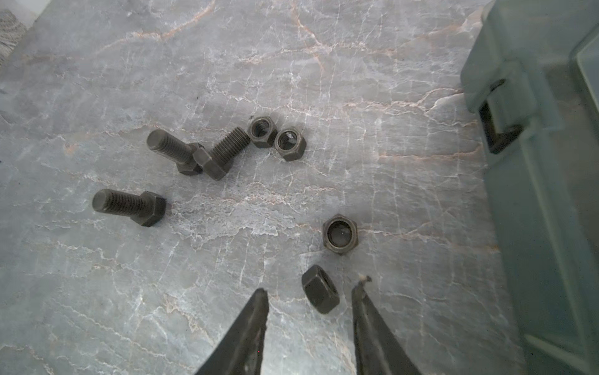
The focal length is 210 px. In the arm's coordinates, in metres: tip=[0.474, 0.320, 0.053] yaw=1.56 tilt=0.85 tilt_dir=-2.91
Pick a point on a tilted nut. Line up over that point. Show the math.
Tilted nut: pixel (320, 289)
Spot straight below the gripper: (314, 294)
Offset right in the picture ~ 0.003 m
Offset up in the picture ~ 0.002 m
Picture right, in the arm's axes = (cos(yaw), sin(yaw)) = (cos(1.56), sin(1.56)) = (0.011, 1.000)
Picture up, in the arm's axes = (-sin(yaw), cos(yaw)) = (-1.000, 0.011)
Move = offset right * picture right + offset up * picture up = 0.003 * (0.011, 1.000) + 0.002 * (-1.000, 0.011) = (-0.002, 0.003) m
Goal = tip + move = (0.474, 0.320) + (-0.002, 0.003) = (0.472, 0.323) m
Length of the move = sqrt((-0.002)**2 + 0.003**2) = 0.004 m
Lined up before the move (within 0.02 m)? 0.004 < 0.02, so yes
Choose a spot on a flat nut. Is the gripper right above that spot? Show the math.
Flat nut: pixel (339, 233)
Spot straight below the gripper: (314, 294)
Offset right in the picture ~ 0.014 m
Offset up in the picture ~ 0.031 m
Picture right, in the arm's axes = (cos(yaw), sin(yaw)) = (cos(1.56), sin(1.56)) = (0.011, 1.000)
Picture up, in the arm's axes = (-sin(yaw), cos(yaw)) = (-1.000, 0.011)
Move = offset right * picture right + offset up * picture up = 0.014 * (0.011, 1.000) + 0.031 * (-1.000, 0.011) = (-0.031, 0.014) m
Goal = tip + move = (0.474, 0.320) + (-0.031, 0.014) = (0.443, 0.334) m
Length of the move = sqrt((-0.031)**2 + 0.014**2) = 0.034 m
Lined up (within 0.02 m)? 0.034 >= 0.02, so no
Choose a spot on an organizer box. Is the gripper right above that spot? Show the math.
Organizer box: pixel (534, 162)
Spot straight below the gripper: (314, 294)
Offset right in the picture ~ 0.097 m
Offset up in the picture ~ 0.050 m
Picture right, in the arm's axes = (cos(yaw), sin(yaw)) = (cos(1.56), sin(1.56)) = (0.011, 1.000)
Picture up, in the arm's axes = (-sin(yaw), cos(yaw)) = (-1.000, 0.011)
Move = offset right * picture right + offset up * picture up = 0.097 * (0.011, 1.000) + 0.050 * (-1.000, 0.011) = (-0.049, 0.098) m
Goal = tip + move = (0.474, 0.320) + (-0.049, 0.098) = (0.425, 0.418) m
Length of the move = sqrt((-0.049)**2 + 0.098**2) = 0.110 m
Lined up (within 0.02 m)? 0.110 >= 0.02, so no
